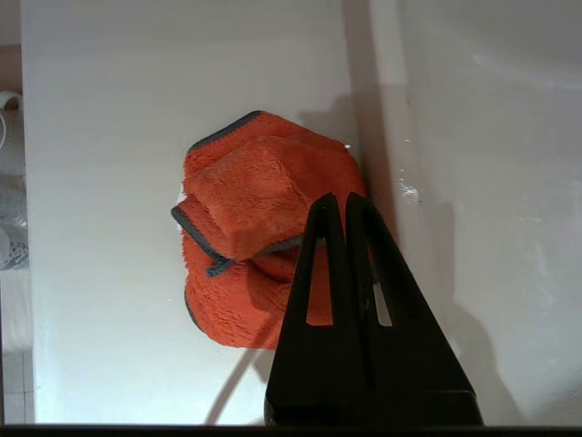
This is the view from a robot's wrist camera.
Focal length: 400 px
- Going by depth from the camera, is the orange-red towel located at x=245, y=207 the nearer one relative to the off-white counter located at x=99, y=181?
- Yes.
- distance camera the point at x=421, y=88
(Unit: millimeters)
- 278 mm.
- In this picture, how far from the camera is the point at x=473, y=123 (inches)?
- 11.4 in.
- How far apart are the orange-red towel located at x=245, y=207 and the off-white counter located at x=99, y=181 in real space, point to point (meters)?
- 0.125 m.
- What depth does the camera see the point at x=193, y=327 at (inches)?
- 9.6 in.
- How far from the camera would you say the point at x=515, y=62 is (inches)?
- 11.7 in.
